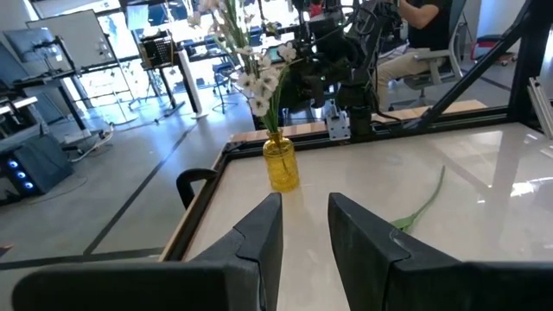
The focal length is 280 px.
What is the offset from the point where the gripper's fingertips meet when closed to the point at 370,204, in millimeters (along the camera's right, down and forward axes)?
(155, 65, 399)

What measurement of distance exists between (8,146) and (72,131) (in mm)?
1361

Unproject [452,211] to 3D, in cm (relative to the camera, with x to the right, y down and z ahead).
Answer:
(28.4, 8.7, 45.7)

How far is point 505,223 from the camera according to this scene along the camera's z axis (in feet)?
1.363

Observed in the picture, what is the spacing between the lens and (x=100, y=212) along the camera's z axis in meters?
2.219

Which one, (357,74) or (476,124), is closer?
(357,74)

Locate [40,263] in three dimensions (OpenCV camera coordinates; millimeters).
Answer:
(-1573, 690, 1821)

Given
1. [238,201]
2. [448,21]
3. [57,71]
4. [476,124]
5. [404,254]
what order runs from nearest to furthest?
1. [404,254]
2. [238,201]
3. [476,124]
4. [448,21]
5. [57,71]

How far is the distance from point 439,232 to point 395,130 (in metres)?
0.344

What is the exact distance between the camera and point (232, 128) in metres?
3.363

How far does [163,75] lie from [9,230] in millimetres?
2680

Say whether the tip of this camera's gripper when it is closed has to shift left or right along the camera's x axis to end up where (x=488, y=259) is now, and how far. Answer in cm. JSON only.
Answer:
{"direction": "right", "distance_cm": 26.8}

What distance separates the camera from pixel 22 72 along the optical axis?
308.5 centimetres

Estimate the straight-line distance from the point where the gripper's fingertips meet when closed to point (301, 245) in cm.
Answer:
36.4

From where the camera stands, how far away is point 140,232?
190.3cm

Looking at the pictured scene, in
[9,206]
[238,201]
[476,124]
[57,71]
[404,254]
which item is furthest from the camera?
[57,71]

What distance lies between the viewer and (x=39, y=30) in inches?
123.05

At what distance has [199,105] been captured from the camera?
385.2cm

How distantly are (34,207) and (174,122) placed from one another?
1.890m

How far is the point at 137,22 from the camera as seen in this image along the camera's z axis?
3.887m

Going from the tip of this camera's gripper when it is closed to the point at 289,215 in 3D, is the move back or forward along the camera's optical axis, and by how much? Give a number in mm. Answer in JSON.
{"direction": "forward", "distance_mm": 413}

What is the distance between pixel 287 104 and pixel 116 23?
4.704 m

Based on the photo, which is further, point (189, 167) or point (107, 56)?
point (107, 56)

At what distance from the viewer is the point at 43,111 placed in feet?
11.109

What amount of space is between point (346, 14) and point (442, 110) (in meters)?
0.335

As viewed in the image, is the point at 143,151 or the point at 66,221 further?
the point at 143,151

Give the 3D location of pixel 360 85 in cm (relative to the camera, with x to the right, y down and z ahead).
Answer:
(18.3, -16.2, 62.8)
